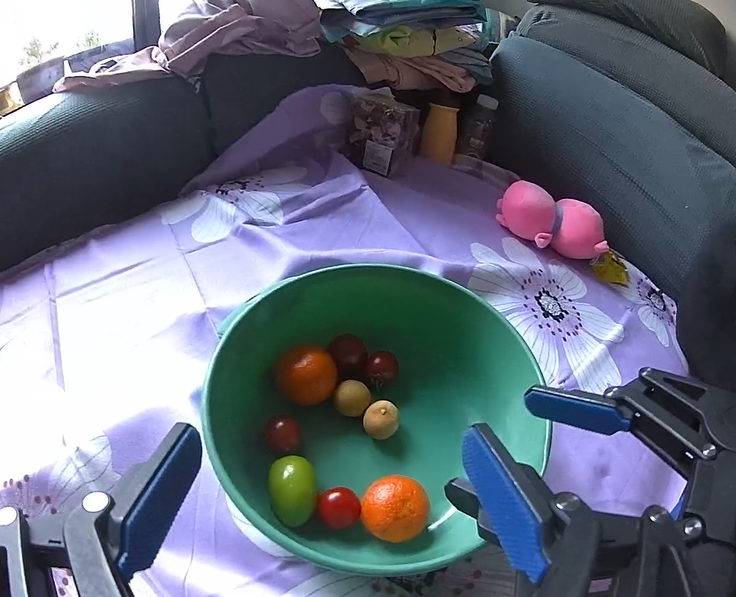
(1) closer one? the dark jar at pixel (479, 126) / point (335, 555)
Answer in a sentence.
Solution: Between the dark jar at pixel (479, 126) and point (335, 555), the one that comes first in depth is point (335, 555).
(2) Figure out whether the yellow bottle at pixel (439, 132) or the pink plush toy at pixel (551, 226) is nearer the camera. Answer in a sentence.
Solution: The nearer to the camera, of the pink plush toy at pixel (551, 226) and the yellow bottle at pixel (439, 132), is the pink plush toy.
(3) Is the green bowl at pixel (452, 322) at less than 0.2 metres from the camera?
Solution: no
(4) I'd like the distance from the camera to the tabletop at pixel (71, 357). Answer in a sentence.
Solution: The tabletop at pixel (71, 357) appears at a camera distance of 0.244 metres.
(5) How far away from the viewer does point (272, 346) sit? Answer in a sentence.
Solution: Point (272, 346) sits 0.244 metres from the camera.
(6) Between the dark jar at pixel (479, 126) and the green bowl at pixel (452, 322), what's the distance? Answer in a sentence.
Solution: The dark jar at pixel (479, 126) and the green bowl at pixel (452, 322) are 0.517 metres apart.
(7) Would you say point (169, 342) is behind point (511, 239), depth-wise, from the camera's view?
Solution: no
